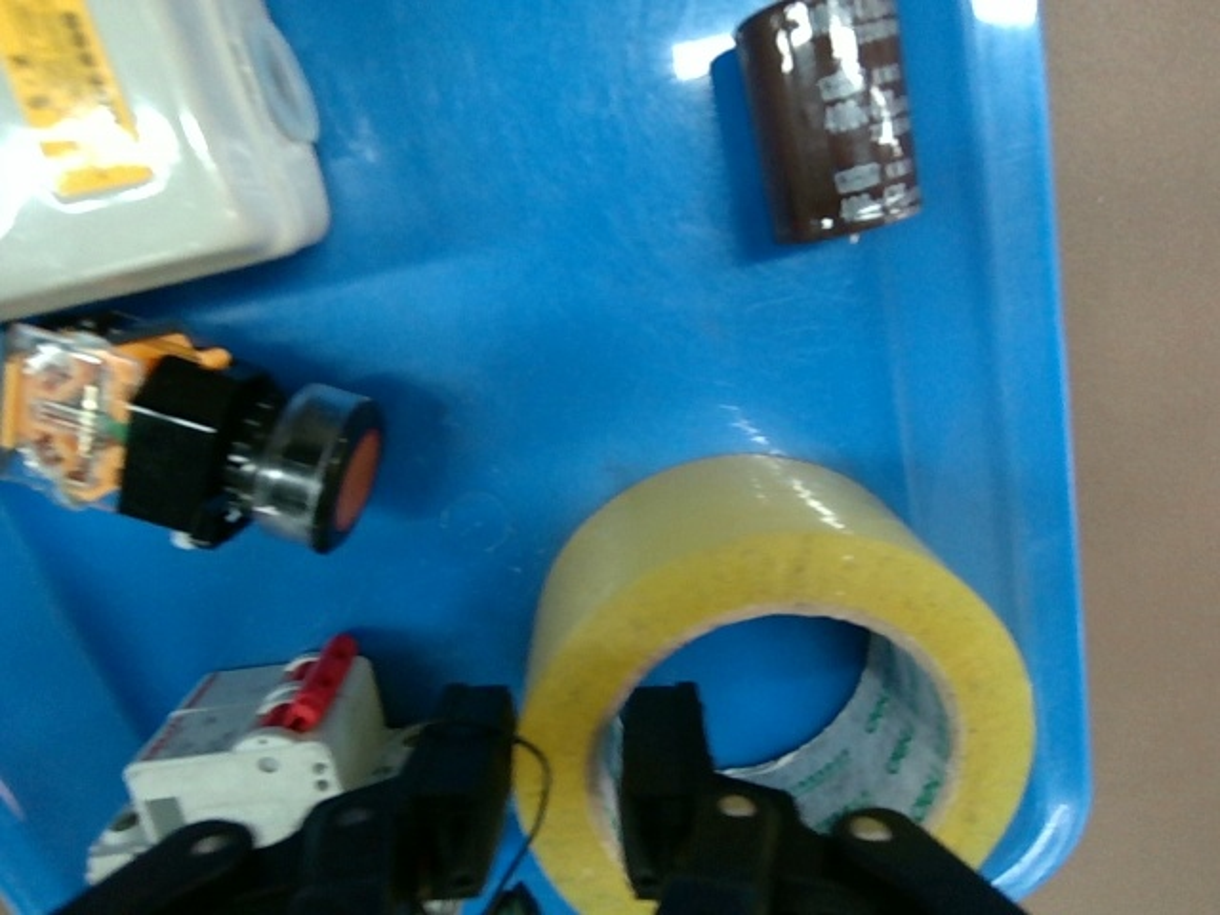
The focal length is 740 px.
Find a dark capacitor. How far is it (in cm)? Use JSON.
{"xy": [832, 119], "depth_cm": 13.7}
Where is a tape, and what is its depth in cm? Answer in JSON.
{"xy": [801, 572], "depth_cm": 13.7}
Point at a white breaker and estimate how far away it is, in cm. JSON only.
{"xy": [239, 753], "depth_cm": 16.1}
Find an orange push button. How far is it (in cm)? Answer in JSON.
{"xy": [307, 467], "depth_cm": 14.6}
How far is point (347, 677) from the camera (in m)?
0.183
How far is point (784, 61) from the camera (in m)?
0.135
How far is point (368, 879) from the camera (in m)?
0.088
